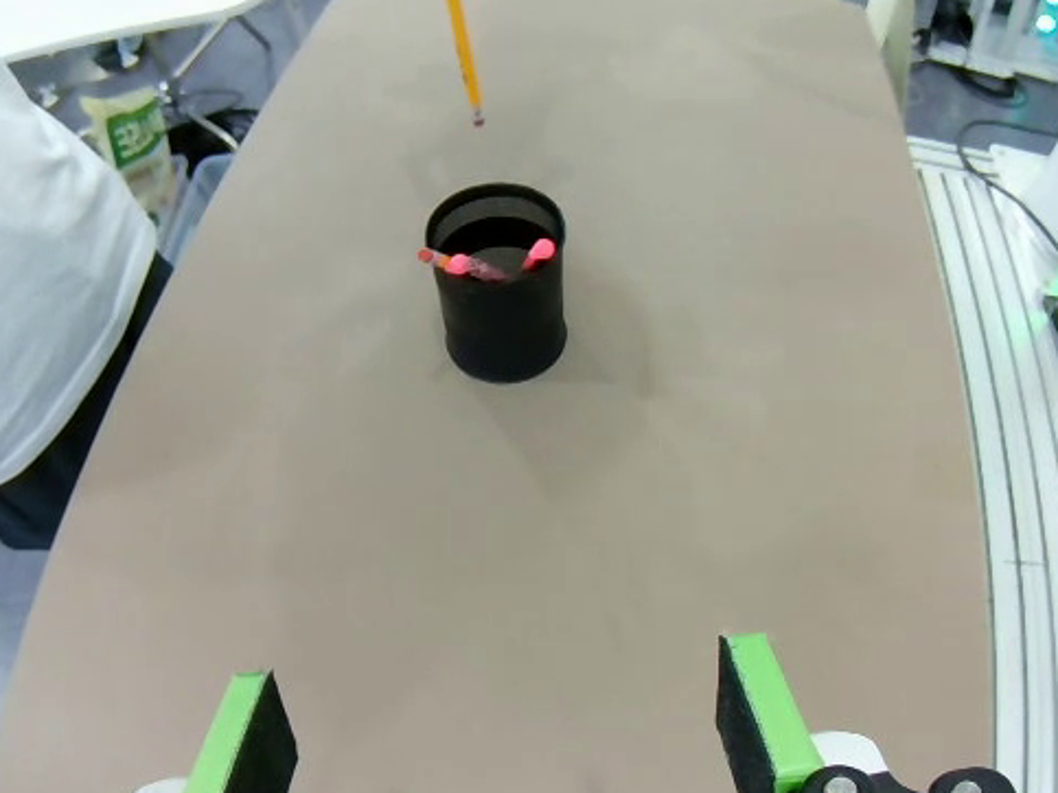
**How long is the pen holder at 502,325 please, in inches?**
5

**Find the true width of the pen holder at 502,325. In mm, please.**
73

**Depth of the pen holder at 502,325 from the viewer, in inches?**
18

